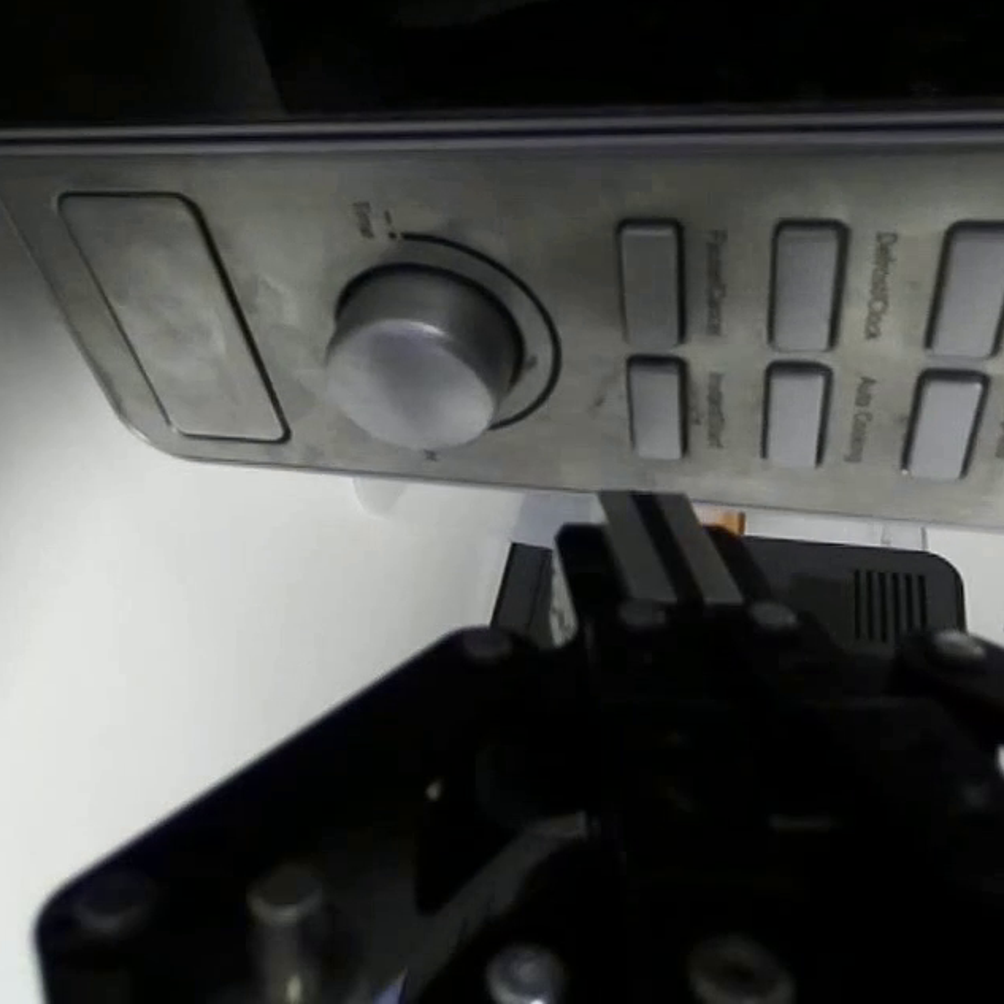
Query: If the column index for the round knob were accidentally copied from the long button seen at column 981, row 248, would it be too small or too large, with columns numbered left to right?
Result: too large
Query: If the round knob slid into the long button seen at column 981, row 248, which way would the long button seen at column 981, row 248 get knocked from the camera's view, right or left?
Result: right
